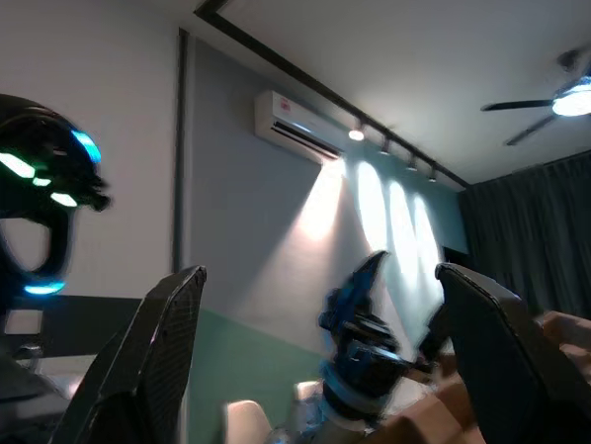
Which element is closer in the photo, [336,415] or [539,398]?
[539,398]

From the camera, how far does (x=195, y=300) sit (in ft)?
0.323

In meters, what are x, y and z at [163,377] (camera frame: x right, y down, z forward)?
(-0.025, 0.030, 0.077)

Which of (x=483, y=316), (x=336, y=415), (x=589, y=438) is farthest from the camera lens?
(x=336, y=415)

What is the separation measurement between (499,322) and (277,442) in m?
0.382

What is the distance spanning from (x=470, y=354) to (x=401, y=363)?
0.810 ft

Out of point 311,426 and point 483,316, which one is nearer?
point 483,316

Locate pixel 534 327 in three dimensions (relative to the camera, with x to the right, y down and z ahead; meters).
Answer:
(0.045, 0.020, 0.077)

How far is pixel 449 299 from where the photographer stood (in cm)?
10.2

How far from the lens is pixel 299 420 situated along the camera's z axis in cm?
39.2

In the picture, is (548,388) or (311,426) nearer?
(548,388)

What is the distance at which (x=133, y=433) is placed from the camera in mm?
67

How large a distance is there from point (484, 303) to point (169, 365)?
66 millimetres

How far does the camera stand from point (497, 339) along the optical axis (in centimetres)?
7.9

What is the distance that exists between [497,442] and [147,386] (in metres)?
0.066

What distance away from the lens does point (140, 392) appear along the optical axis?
0.218ft

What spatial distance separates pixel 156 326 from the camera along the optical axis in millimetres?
77

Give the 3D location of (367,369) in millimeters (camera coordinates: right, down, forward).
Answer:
(56, 116, 317)

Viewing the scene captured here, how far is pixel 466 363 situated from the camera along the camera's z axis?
9.0cm

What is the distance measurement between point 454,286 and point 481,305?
0.014 m

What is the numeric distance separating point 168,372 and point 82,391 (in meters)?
0.018

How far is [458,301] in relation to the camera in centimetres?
9.7

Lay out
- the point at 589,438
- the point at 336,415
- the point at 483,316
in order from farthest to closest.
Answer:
the point at 336,415 → the point at 483,316 → the point at 589,438
